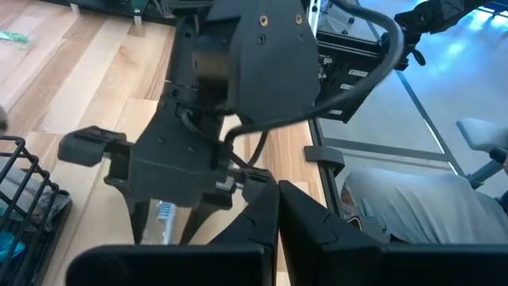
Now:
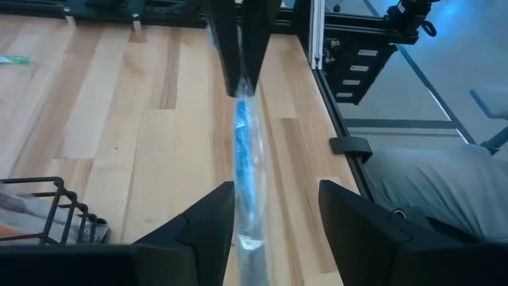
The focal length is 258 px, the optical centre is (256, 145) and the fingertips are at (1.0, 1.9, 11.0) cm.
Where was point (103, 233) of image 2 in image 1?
[64, 203]
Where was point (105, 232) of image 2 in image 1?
[66, 203]
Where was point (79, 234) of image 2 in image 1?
[35, 198]
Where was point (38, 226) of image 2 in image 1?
out of view
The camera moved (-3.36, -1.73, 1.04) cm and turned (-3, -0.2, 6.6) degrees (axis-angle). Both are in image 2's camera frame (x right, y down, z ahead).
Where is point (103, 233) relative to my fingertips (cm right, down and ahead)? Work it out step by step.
Same point in image 1: (64, 203)
Lens distortion: small
With the camera's turn undone = (64, 203) rotated by (3, 0.2, -6.6) degrees = (75, 210)
Disparity in x = 75 - 103 = -28 px
Pixels from centre = 75 - 256 = -181 px
Depth = (focal length × move right - pixels from centre × move ahead) / disparity = (258 × (-3.36) - (-181) × 1.04) / (-28) = (-866.88 - (-188.24)) / (-28) = -678.64 / (-28) = 24.2 cm
Right of the camera ≈ -14.5 cm
Down from the camera ≈ 8.3 cm
From the fingertips = (right, down, depth) - fingertips = (-14.5, 8.3, 24.2) - (1.0, 1.9, 11.0) = (-15.5, 6.4, 13.2) cm
Between the fingers? no
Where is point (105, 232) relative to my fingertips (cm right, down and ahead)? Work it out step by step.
Same point in image 1: (66, 203)
Lens distortion: small
With the camera's turn undone = (66, 203) rotated by (3, 0.2, -6.6) degrees = (77, 210)
Disparity in x = 77 - 105 = -28 px
Pixels from centre = 77 - 256 = -179 px
Depth = (focal length × move right - pixels from centre × move ahead) / disparity = (258 × (-3.36) - (-179) × 1.04) / (-28) = (-866.88 - (-186.16)) / (-28) = -680.72 / (-28) = 24.3 cm
Right of the camera ≈ -14.4 cm
Down from the camera ≈ 8.2 cm
From the fingertips = (right, down, depth) - fingertips = (-14.4, 8.2, 24.3) - (1.0, 1.9, 11.0) = (-15.4, 6.3, 13.3) cm
Between the fingers? no
